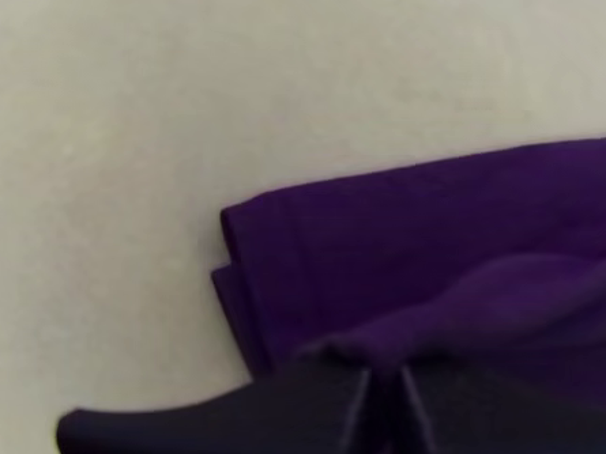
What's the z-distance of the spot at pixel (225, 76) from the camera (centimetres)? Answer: approx. 18.5 cm
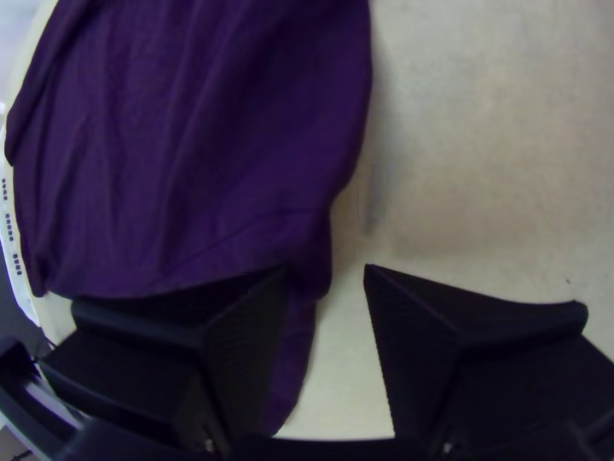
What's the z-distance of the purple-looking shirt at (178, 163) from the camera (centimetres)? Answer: approx. 12.9 cm
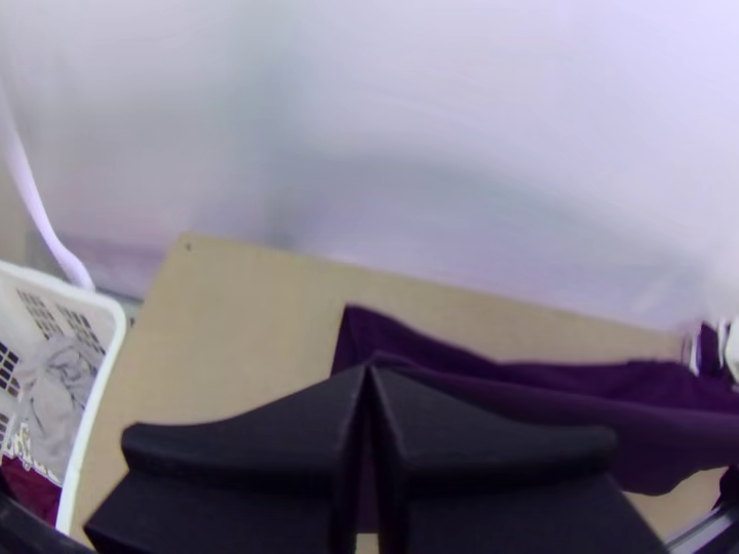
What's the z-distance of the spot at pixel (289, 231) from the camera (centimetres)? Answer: approx. 55.3 cm
